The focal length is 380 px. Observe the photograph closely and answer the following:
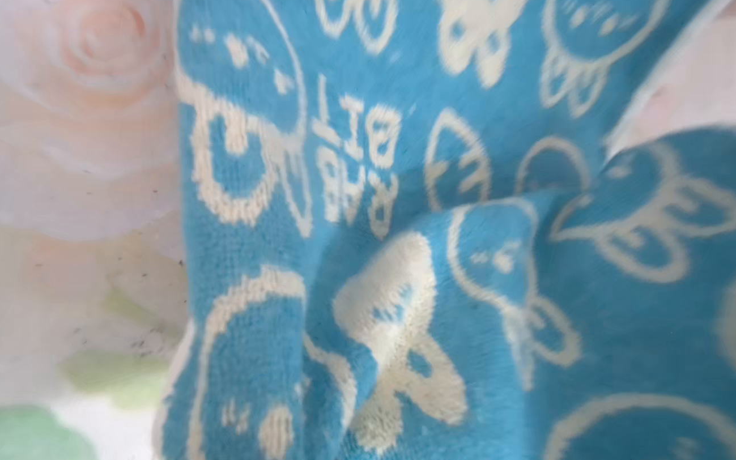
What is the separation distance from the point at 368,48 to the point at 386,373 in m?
0.114

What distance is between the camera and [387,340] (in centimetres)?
11.4

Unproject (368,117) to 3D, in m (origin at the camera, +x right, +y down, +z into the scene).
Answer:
(-0.001, -0.042, 0.157)

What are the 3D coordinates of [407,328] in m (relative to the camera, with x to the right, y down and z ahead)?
(0.012, 0.030, 0.124)

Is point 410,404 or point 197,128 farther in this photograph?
point 410,404

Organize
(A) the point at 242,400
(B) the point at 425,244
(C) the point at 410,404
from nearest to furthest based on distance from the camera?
(A) the point at 242,400 → (C) the point at 410,404 → (B) the point at 425,244

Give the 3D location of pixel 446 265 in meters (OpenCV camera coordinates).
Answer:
(0.026, 0.012, 0.139)

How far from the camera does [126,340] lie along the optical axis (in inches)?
4.59

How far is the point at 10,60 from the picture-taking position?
0.332 ft

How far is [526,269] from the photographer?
153 mm

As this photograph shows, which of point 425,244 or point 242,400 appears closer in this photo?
point 242,400

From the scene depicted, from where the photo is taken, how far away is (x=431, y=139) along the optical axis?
0.563 ft

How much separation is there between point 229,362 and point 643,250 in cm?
14.3

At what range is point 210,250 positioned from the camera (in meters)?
0.077

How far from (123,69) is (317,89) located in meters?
0.066

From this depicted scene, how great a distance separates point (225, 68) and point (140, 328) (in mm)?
85

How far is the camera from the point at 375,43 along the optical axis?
0.157m

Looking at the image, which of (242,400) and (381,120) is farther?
(381,120)

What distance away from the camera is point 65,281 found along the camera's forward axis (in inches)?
4.25

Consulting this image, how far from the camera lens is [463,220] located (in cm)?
14.7

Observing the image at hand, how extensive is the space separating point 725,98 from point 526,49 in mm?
181

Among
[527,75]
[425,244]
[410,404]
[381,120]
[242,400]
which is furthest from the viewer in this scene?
[527,75]

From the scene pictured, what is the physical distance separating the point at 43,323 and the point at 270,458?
0.307ft
